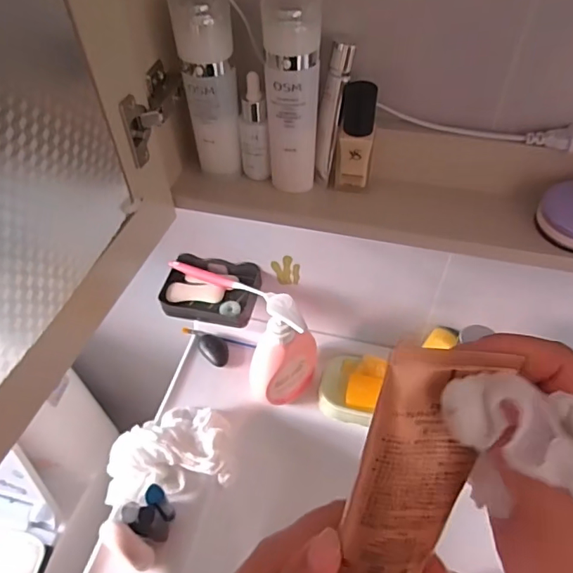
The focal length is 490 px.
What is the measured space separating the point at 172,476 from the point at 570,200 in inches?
22.23

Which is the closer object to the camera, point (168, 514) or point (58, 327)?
point (58, 327)

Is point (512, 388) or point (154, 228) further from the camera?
point (154, 228)

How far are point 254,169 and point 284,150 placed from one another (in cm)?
5.6

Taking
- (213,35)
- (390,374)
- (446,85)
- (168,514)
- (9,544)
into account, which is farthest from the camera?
(9,544)

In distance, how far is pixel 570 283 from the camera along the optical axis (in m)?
0.65

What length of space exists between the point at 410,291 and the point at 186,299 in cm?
31.8

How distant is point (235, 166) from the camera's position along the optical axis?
50.0 cm

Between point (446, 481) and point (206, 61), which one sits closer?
point (446, 481)

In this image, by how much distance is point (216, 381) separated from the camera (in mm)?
759

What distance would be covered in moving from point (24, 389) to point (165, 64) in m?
0.30

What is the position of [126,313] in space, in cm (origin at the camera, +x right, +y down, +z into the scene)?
(-36.6, 6.1, 111.3)

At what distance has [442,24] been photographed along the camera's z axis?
42.8 cm

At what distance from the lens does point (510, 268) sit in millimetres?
645

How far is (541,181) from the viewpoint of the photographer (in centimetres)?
45.5

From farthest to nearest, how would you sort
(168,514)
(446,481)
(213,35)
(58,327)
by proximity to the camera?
(168,514), (213,35), (58,327), (446,481)

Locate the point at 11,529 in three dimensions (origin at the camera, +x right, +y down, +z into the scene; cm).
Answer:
(-60.6, 53.4, 107.2)

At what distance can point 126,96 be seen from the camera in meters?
0.38

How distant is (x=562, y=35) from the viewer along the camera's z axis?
0.39 meters

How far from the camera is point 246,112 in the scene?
0.46 m

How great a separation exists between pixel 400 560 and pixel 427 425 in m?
0.07

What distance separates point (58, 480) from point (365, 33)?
102.6 centimetres

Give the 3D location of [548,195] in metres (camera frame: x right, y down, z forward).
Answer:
(0.236, -0.082, 0.446)
